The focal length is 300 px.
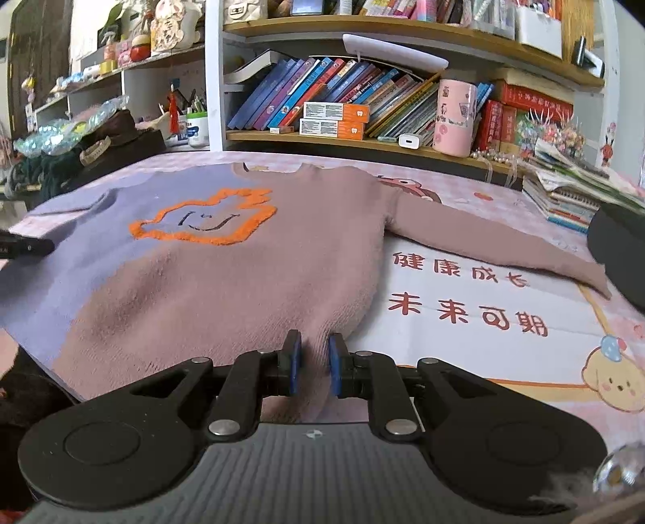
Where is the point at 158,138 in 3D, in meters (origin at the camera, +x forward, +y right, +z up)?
(0.739, -0.446, 0.377)

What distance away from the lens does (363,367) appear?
0.089m

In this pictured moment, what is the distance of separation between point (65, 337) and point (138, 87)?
101.6 cm

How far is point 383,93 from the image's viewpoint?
0.594m

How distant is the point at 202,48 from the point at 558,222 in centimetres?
92.9

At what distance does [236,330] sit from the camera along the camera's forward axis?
159mm

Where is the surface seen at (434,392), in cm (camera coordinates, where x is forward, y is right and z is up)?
(6.9, 3.2, -3.2)

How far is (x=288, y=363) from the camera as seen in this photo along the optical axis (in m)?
0.095

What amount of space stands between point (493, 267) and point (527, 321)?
3.23 inches

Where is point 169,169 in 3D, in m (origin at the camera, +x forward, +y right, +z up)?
(0.565, -0.300, 0.209)

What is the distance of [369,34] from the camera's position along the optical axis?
0.549 metres

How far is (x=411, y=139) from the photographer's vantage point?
56.7cm

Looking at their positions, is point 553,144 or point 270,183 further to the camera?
point 553,144

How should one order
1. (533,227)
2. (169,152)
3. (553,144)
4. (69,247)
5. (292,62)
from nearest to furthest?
(69,247) < (533,227) < (553,144) < (292,62) < (169,152)

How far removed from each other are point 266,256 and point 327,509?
0.220 m

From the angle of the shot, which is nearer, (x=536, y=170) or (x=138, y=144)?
(x=536, y=170)

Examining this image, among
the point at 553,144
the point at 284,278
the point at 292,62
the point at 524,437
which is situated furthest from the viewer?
the point at 292,62

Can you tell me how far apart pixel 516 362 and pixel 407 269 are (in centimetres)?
12.4

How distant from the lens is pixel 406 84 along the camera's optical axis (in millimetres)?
571

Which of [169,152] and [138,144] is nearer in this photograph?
[138,144]

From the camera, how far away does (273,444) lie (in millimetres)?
52

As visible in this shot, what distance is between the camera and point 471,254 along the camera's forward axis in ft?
0.884

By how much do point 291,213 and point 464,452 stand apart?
297 mm
